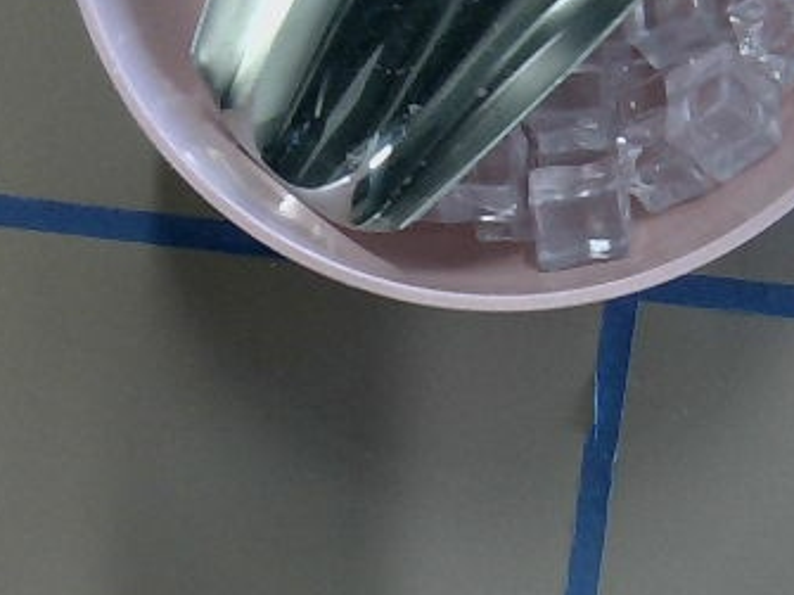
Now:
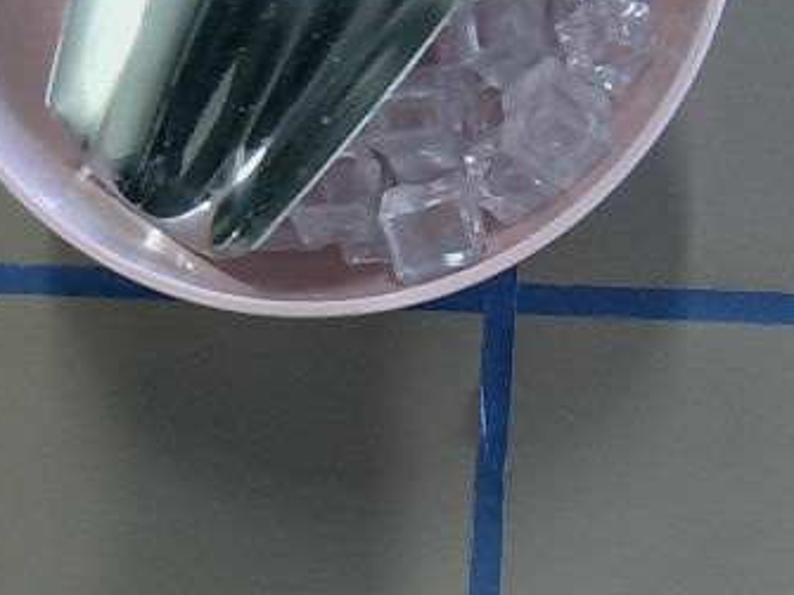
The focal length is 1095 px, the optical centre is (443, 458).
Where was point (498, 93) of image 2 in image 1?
[657, 73]
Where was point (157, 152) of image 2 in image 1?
[305, 118]
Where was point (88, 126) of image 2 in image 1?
[231, 80]
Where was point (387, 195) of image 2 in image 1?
[534, 176]
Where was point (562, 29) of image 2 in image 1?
[734, 11]
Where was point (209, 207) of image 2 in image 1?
[352, 180]
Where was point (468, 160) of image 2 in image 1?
[619, 141]
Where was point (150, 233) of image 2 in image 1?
[285, 199]
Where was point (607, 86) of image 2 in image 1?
[776, 76]
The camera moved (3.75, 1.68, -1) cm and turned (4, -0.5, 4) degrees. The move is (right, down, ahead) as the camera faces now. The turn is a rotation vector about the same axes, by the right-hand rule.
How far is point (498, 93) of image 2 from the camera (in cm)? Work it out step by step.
In image 1: (657, 73)
Lens distortion: small
Without the rotation = (657, 73) rotated by (-4, 0.5, -4) degrees = (638, 142)
Shift in x = 638 - 498 = 140 px
Pixels from centre = 638 - 443 = 195 px
Depth = (focal length × move right - pixels from centre × move ahead) / shift = (1095 × 3.75 - 195 × (-1)) / 140 = (4106.25 - (-195)) / 140 = 4301.25 / 140 = 30.7 cm
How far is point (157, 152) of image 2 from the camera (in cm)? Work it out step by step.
In image 1: (305, 118)
Lens distortion: small
Without the rotation = (305, 118) rotated by (-4, 0.5, -4) degrees = (297, 210)
Shift in x = 297 - 157 = 140 px
Pixels from centre = 297 - 443 = -146 px
Depth = (focal length × move right - pixels from centre × move ahead) / shift = (1095 × 3.75 - (-146) × (-1)) / 140 = (4106.25 - 146) / 140 = 3960.25 / 140 = 28.3 cm
